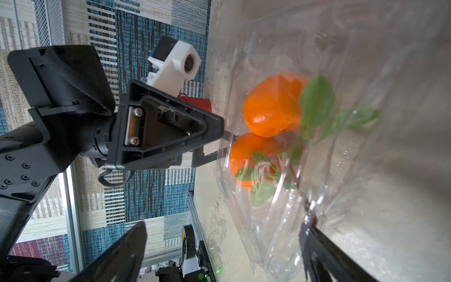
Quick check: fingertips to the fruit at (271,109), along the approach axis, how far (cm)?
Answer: around 8.4cm
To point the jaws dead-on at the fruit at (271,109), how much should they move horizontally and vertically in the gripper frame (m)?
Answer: 0.045m right and 0.045m up
